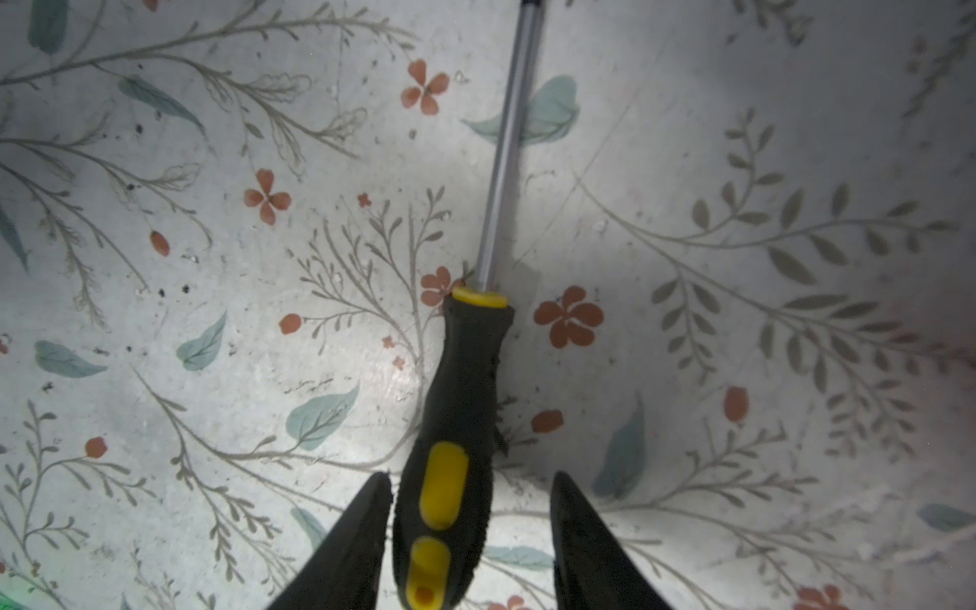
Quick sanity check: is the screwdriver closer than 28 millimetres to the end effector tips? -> Yes
